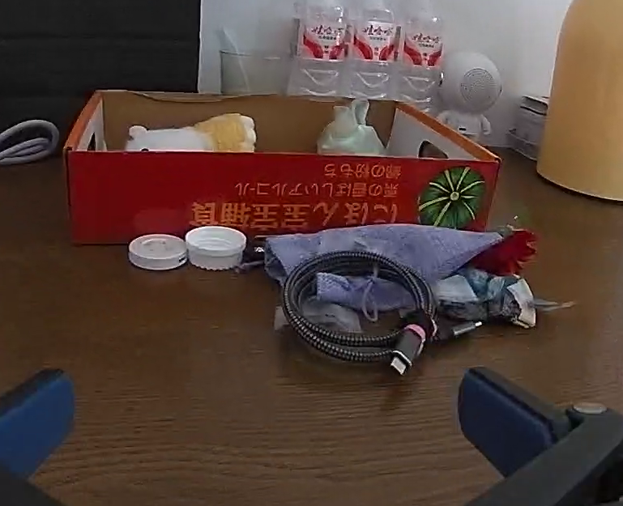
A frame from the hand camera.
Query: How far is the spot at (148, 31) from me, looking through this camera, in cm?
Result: About 56.3 cm from the camera.
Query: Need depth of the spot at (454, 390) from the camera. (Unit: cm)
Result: Its depth is about 29.9 cm.
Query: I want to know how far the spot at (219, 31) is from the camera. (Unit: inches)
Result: Maybe 26.9 in.
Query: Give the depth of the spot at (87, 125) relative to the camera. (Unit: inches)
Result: Roughly 18.3 in from the viewpoint.
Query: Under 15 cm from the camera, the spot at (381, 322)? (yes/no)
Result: No
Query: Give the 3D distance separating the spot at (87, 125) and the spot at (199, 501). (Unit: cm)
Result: roughly 34.8 cm
